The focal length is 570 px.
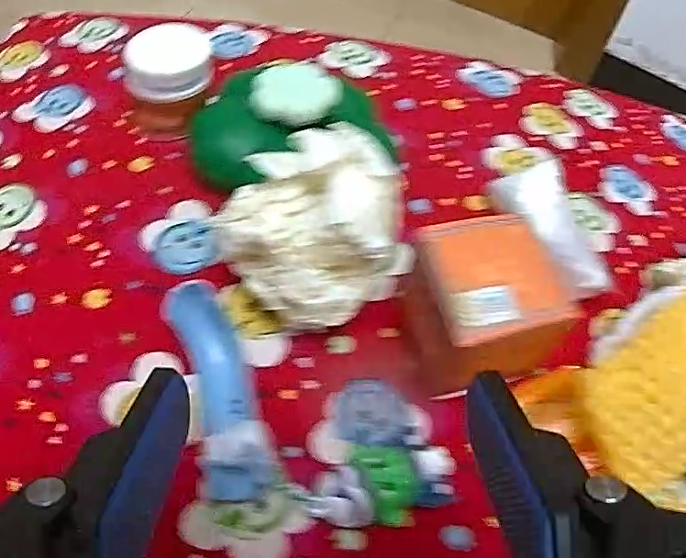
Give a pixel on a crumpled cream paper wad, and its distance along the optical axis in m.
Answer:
(310, 233), 0.182 m

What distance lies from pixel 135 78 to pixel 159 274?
92 millimetres

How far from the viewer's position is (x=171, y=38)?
0.235 metres

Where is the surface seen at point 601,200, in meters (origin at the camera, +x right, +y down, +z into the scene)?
(0.141, -0.041, 0.284)

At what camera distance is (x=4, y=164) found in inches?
8.91

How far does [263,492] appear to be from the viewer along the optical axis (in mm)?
170

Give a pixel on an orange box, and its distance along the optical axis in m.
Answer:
(484, 293), 0.171 m

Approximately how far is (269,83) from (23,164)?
0.121 metres

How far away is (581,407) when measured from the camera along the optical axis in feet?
0.574

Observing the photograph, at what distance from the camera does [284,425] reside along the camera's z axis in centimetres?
18.7

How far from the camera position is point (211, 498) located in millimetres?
166

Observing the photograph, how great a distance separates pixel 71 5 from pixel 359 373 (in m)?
1.479

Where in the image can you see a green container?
[282, 123]

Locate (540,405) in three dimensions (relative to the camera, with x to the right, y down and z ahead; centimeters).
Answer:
(7.3, 4.8, 19.8)

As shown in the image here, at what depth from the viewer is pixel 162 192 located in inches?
9.25

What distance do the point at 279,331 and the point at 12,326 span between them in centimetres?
10.2

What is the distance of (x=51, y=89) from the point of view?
0.855ft

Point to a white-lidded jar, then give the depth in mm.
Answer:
[168,72], 224 mm

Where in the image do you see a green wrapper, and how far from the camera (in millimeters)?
[383,472], 168 millimeters

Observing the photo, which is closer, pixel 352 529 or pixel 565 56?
pixel 352 529

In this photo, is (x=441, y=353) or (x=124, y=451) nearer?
(x=124, y=451)

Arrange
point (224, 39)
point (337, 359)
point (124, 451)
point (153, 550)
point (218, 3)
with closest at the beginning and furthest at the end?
1. point (124, 451)
2. point (153, 550)
3. point (337, 359)
4. point (224, 39)
5. point (218, 3)

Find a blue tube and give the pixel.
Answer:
(218,362)
